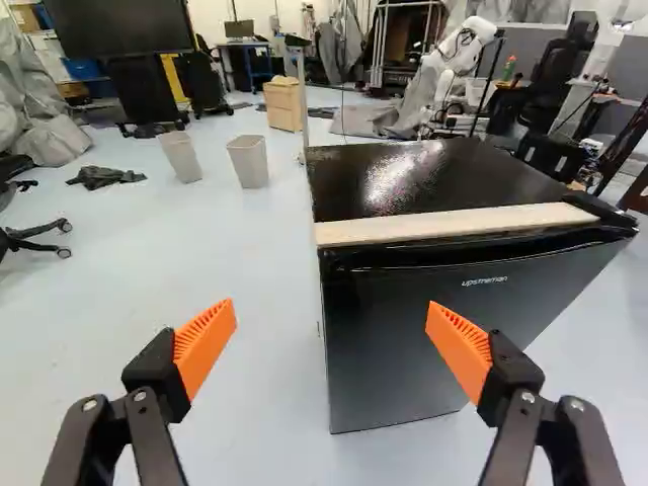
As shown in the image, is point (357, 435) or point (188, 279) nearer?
point (357, 435)

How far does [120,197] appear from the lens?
212.7 centimetres

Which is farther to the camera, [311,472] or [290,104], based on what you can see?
[290,104]

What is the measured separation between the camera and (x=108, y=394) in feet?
2.979

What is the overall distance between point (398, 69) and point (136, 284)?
5.825 metres

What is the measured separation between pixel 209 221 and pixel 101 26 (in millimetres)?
2857

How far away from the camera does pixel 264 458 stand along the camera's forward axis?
764 mm

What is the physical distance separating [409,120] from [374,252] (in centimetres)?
339.7

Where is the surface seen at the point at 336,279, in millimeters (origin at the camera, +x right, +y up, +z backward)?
(3, -35, -320)

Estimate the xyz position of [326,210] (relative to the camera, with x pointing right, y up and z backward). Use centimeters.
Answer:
(-1.3, 6.9, -38.4)

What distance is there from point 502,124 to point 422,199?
2.891 m

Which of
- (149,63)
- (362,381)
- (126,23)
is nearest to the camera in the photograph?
(362,381)

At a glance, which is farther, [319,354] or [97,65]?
[97,65]

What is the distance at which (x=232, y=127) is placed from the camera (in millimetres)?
3854

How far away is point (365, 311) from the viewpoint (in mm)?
371

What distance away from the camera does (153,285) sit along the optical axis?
1.338 metres

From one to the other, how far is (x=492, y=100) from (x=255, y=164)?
2274 mm

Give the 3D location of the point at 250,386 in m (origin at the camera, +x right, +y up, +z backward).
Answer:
(-0.326, -0.515, -0.932)

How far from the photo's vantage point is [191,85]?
3928 mm

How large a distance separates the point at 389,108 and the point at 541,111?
2.290m

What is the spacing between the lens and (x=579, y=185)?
4.609ft

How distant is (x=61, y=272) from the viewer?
142.9cm

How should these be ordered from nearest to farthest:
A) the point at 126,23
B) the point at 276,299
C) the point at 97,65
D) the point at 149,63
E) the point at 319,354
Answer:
1. the point at 319,354
2. the point at 276,299
3. the point at 126,23
4. the point at 149,63
5. the point at 97,65
